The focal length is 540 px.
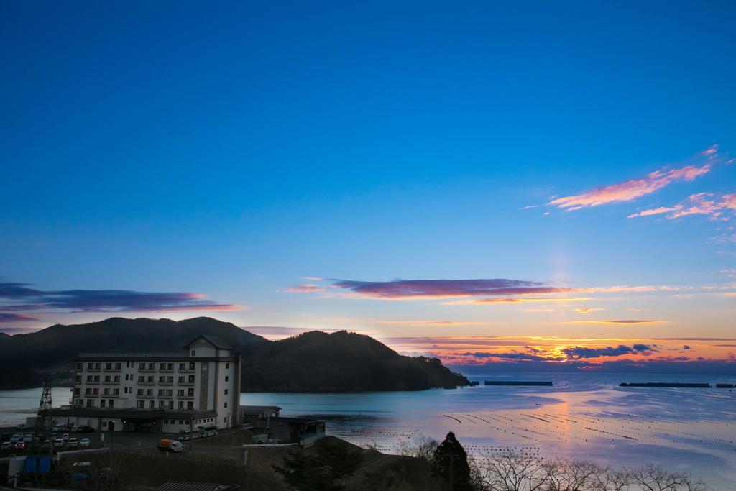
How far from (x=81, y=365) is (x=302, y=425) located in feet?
103

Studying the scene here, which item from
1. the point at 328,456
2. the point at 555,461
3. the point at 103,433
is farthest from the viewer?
the point at 555,461

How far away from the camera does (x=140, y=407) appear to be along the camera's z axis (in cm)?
6744

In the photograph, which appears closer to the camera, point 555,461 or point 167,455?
point 167,455

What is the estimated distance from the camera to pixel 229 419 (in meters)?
69.1

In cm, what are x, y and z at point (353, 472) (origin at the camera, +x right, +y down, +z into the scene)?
(-99, 1525, 3594)

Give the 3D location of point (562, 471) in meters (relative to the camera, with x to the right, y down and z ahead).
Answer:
(24.59, 28.64, 67.69)

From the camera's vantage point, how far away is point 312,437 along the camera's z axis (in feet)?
210

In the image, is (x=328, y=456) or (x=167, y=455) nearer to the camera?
(x=328, y=456)

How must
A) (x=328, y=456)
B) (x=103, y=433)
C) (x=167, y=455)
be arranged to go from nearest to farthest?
(x=328, y=456) → (x=167, y=455) → (x=103, y=433)

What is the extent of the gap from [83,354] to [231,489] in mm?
50852

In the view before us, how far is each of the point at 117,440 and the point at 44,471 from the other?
53.3 feet

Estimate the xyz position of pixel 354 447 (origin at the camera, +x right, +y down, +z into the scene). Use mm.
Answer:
(-1642, 24934, 66062)

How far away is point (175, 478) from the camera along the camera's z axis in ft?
142

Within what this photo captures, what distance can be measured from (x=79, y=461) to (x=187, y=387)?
22.5 metres

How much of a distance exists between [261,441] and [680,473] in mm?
53951

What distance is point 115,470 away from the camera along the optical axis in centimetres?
4084

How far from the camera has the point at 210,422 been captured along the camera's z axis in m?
65.4

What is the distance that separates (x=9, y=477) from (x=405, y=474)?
3495 centimetres

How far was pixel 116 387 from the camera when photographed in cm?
6919

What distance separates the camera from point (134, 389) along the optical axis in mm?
68688

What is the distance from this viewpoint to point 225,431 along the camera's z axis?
64.8m

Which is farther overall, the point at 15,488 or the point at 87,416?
the point at 87,416
